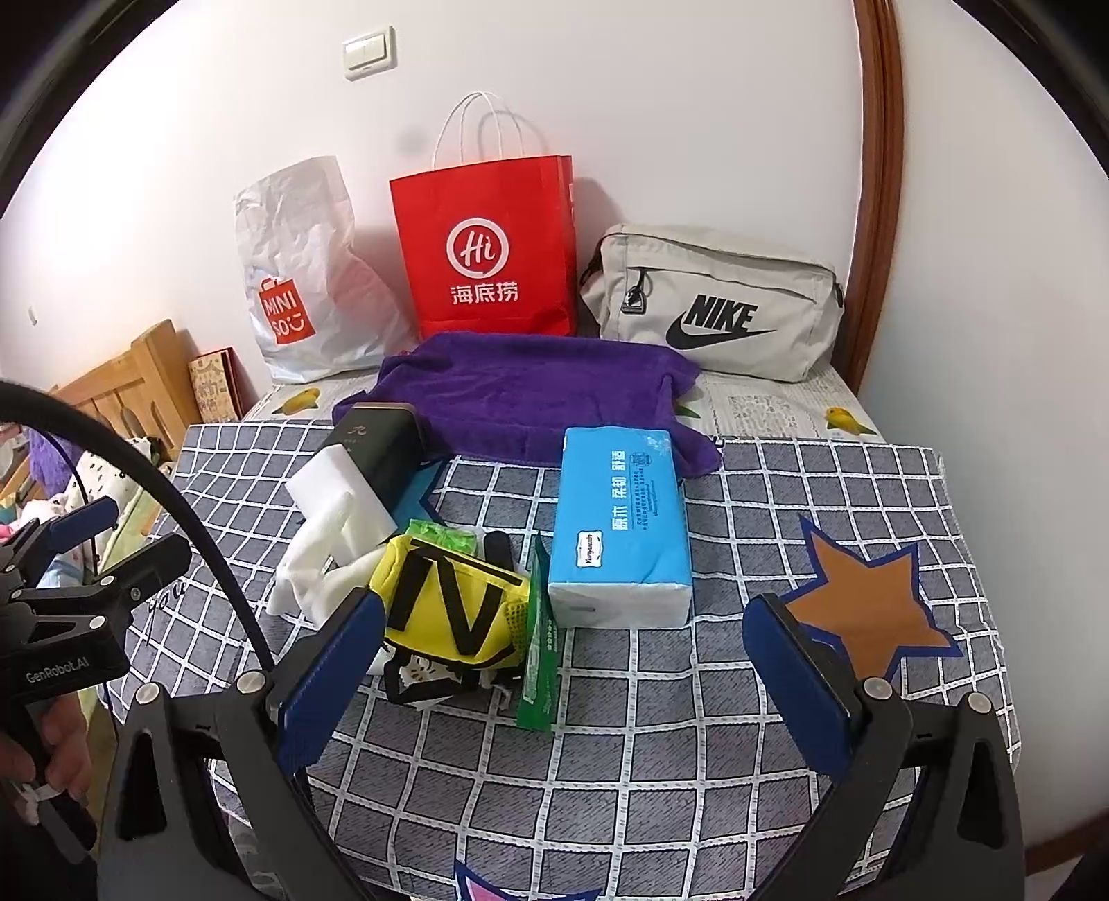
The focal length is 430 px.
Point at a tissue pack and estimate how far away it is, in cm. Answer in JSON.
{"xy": [622, 539], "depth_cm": 26.2}
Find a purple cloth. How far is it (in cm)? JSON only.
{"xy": [502, 398], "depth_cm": 49.0}
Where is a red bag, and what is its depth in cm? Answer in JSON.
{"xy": [486, 233], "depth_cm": 48.1}
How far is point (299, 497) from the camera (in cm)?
27.2
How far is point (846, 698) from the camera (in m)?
0.059
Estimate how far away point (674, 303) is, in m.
0.495
